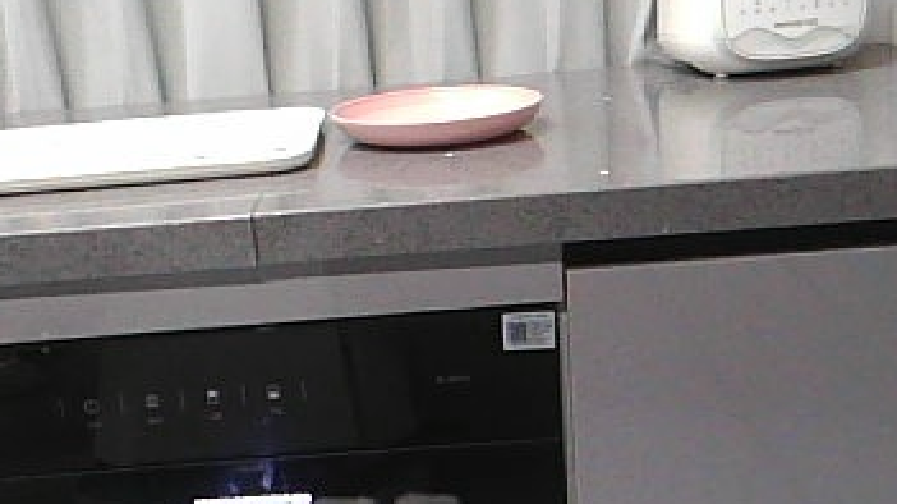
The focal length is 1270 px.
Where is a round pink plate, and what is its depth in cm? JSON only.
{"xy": [499, 111], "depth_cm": 121.8}
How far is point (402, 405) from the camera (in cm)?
99.5
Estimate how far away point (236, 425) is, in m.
1.002
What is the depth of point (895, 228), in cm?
94.2
